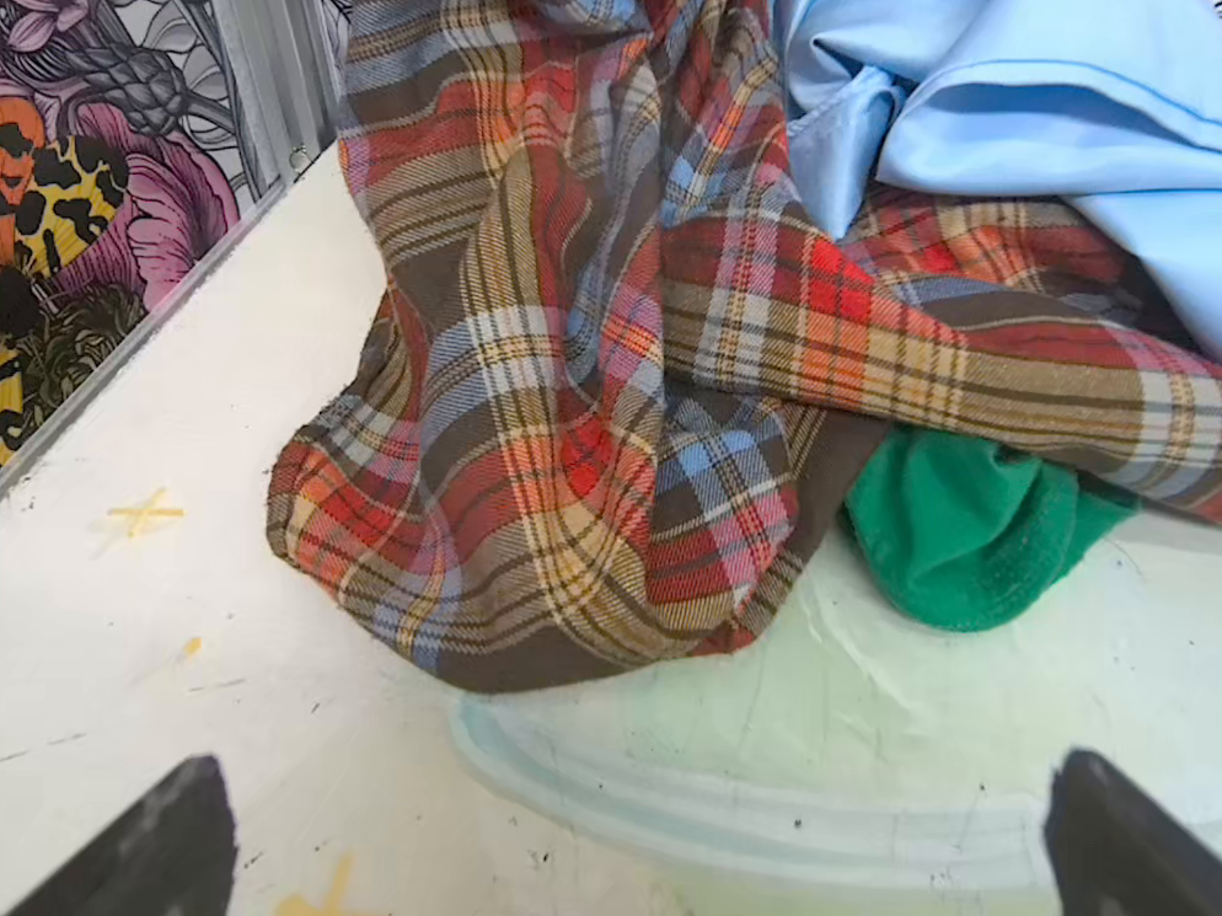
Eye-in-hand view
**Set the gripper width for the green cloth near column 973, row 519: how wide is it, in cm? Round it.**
6

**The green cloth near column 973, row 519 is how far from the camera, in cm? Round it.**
21

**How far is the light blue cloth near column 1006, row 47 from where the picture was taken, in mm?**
208

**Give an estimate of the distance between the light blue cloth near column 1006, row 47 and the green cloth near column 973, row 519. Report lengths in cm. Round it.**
11

